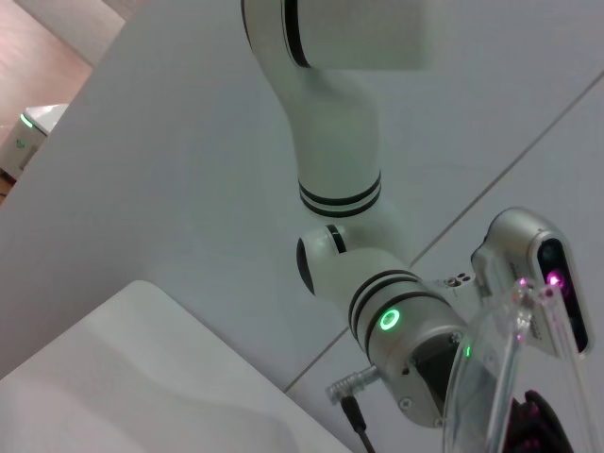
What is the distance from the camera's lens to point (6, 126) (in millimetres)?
2242

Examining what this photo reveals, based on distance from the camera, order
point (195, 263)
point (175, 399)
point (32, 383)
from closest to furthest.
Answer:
point (32, 383), point (175, 399), point (195, 263)

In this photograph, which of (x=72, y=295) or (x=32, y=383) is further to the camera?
(x=72, y=295)

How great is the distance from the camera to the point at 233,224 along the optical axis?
2.120ft

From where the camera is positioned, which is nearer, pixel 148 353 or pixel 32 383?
pixel 32 383

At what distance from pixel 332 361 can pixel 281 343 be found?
6.5cm

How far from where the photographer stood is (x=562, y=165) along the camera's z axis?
60.2 centimetres

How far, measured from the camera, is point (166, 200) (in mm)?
645

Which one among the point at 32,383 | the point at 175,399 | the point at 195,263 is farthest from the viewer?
the point at 195,263

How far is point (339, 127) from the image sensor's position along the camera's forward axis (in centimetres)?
39.6

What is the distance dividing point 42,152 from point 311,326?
14.30 inches

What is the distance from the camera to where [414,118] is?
602 millimetres

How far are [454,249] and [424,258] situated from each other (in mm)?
34

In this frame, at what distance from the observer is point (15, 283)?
0.687 meters

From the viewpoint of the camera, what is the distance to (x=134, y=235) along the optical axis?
2.161ft

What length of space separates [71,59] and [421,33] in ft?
11.376

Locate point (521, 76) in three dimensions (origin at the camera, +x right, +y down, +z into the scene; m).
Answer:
(0.215, -0.152, 0.581)

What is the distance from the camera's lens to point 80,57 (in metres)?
3.453

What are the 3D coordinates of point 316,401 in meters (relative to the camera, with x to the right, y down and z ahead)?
(0.010, 0.212, 0.700)

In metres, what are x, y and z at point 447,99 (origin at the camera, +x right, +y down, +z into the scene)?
(0.144, -0.133, 0.594)

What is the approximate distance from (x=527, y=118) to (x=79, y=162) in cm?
48.4

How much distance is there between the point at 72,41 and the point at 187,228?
10.750 ft

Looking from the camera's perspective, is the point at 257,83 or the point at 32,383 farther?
the point at 257,83
